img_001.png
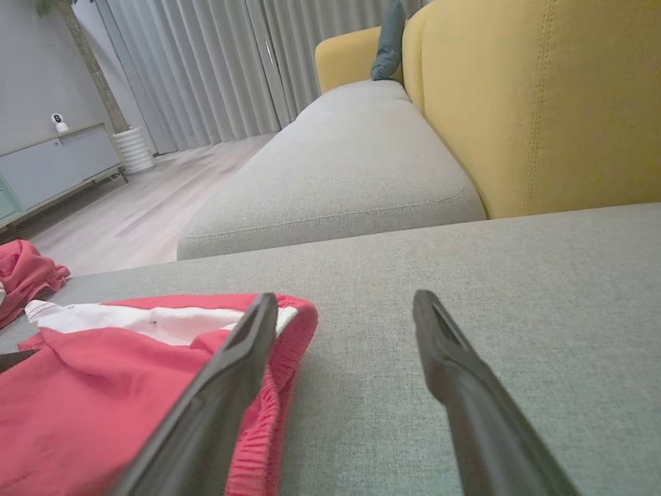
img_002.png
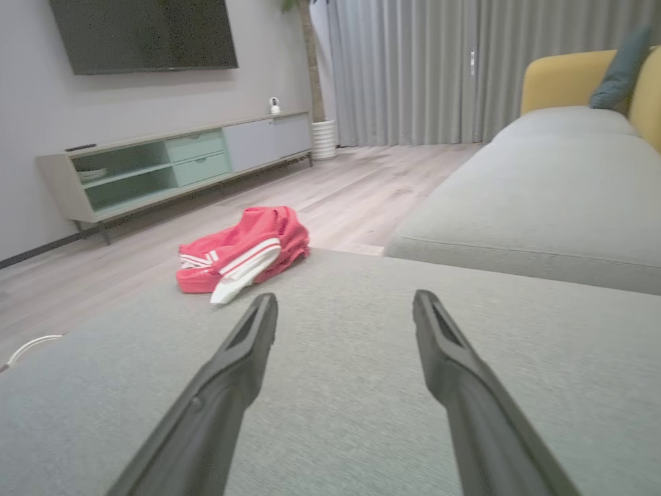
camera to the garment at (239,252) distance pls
43.4 cm
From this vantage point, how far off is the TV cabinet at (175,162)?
222.3 cm
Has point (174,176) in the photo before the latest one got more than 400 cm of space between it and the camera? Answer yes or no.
no
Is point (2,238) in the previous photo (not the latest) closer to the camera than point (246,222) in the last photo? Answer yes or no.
no
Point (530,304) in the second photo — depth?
31.9 cm
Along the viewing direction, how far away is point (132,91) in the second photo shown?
225.4 cm
